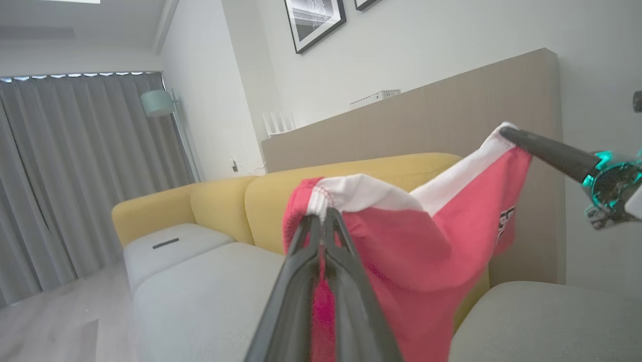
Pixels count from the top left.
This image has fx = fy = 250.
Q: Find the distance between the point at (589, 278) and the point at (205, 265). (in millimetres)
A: 1513 millimetres
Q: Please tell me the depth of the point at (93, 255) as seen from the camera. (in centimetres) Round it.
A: 266 centimetres
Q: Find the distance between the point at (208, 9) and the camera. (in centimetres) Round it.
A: 185 centimetres
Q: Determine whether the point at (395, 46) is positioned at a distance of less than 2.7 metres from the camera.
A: Yes
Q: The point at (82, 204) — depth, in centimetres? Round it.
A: 263 centimetres
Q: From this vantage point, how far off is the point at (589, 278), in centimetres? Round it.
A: 85 centimetres
